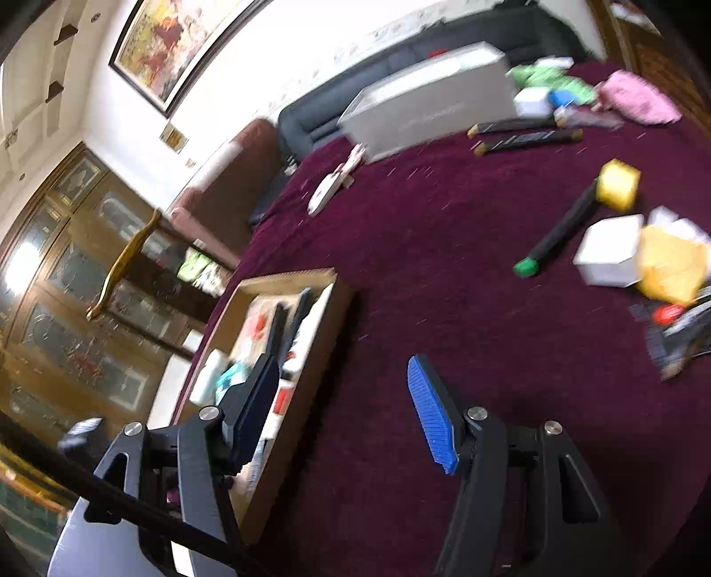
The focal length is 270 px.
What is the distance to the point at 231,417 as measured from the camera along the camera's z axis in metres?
0.07

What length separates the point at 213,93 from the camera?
1.43m

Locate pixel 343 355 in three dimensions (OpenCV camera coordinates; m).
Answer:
(0.002, 0.060, 0.253)

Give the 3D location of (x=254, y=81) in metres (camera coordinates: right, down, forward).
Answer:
(-0.567, -1.380, 1.334)

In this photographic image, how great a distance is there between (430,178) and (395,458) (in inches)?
12.53

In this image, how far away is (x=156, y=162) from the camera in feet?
6.82

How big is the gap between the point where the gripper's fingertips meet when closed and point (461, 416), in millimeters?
67

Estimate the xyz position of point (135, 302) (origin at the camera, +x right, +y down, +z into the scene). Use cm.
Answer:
(-221.0, 10.8, 233.9)

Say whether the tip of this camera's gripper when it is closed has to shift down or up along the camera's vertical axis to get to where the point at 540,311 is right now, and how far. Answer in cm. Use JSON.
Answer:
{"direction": "up", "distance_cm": 2.2}

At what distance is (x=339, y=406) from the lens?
0.22 m

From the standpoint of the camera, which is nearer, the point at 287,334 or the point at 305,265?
the point at 287,334

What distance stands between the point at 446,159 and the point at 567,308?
10.29 inches

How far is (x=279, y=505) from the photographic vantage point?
191 millimetres

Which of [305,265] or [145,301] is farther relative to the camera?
[145,301]

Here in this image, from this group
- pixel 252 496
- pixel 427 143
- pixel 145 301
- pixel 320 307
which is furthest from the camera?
pixel 145 301

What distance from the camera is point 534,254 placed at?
0.17m

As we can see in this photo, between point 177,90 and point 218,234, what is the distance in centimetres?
141.4

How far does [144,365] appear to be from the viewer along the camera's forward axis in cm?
228.6

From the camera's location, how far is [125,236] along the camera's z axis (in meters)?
2.30

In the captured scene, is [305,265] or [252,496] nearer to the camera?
[252,496]

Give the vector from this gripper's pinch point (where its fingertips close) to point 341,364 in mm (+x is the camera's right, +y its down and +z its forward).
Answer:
(-1, 31, 119)

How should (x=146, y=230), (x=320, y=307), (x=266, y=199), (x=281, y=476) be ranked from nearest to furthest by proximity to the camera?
1. (x=281, y=476)
2. (x=320, y=307)
3. (x=146, y=230)
4. (x=266, y=199)

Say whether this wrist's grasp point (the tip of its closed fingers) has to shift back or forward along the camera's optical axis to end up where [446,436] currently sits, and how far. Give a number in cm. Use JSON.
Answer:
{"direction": "back", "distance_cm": 6.1}

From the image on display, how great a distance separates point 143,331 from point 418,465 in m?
0.81

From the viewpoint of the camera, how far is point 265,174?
151.6 centimetres

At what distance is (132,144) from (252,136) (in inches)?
67.57

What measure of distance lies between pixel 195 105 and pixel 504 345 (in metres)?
2.35
